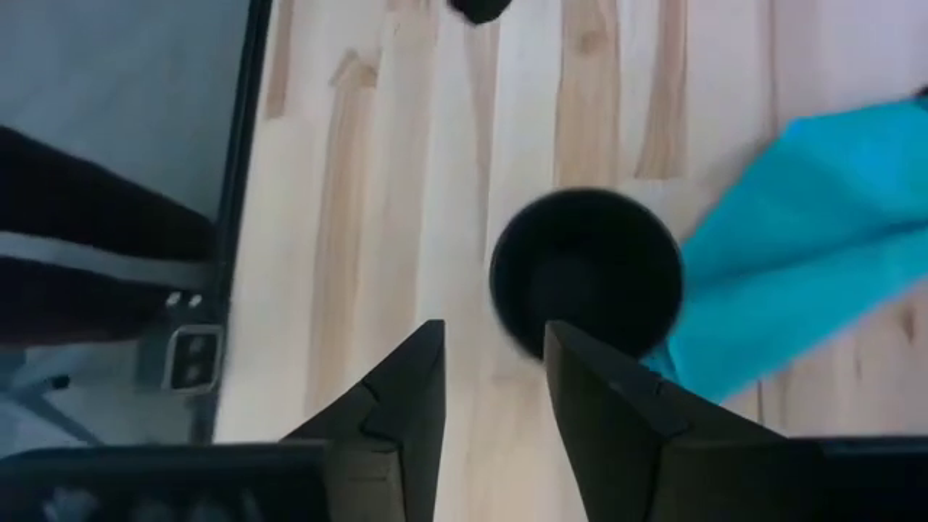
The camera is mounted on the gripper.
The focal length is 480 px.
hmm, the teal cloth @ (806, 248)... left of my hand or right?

Right, no doubt.

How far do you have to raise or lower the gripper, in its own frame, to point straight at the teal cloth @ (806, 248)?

Move 0.037 metres down.

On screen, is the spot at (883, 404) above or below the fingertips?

The spot at (883, 404) appears below the fingertips in the camera image.

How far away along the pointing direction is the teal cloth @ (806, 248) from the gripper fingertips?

About 0.173 metres, forward only.

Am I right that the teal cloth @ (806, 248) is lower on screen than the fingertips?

No.

